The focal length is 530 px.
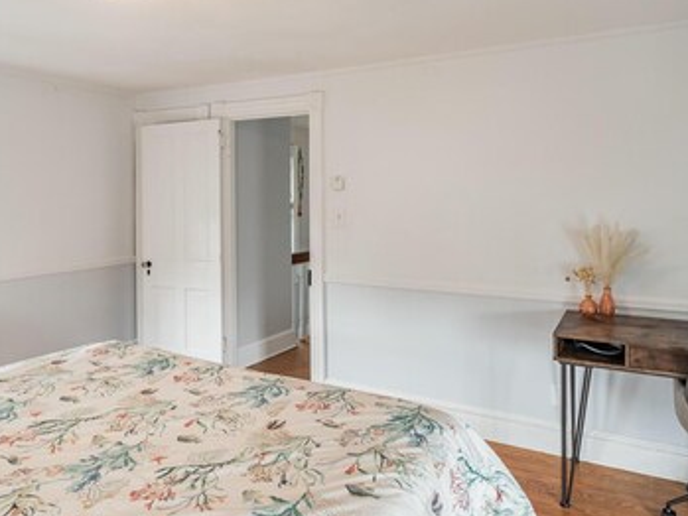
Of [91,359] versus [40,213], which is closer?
[91,359]

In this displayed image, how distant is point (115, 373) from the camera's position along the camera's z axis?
2.22 m

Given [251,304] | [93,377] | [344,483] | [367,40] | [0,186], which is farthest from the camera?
[251,304]

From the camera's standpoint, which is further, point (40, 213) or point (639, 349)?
point (40, 213)

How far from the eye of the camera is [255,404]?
188 centimetres

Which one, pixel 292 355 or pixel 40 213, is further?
pixel 292 355

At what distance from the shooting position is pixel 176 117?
13.5 ft

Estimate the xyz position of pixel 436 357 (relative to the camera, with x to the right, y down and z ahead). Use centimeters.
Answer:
(58, 61, 333)

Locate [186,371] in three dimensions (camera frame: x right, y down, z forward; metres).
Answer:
(-0.65, 0.46, 2.23)

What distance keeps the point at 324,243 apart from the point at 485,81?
4.88ft

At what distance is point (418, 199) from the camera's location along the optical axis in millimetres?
3283

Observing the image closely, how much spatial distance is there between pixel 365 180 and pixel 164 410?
2043 millimetres

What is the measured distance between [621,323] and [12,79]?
3.95m

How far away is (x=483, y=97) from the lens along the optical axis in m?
3.02

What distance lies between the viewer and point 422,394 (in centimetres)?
340

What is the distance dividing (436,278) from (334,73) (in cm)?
152

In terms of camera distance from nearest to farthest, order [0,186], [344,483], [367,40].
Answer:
[344,483] → [367,40] → [0,186]

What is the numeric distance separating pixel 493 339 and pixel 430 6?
1.88 metres

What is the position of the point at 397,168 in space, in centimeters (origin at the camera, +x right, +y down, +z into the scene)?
(34, -58, 333)

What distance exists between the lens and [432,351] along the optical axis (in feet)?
10.9

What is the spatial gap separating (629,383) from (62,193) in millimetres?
3834

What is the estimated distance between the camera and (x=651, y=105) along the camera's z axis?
2606mm

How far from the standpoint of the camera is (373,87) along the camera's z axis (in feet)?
11.0
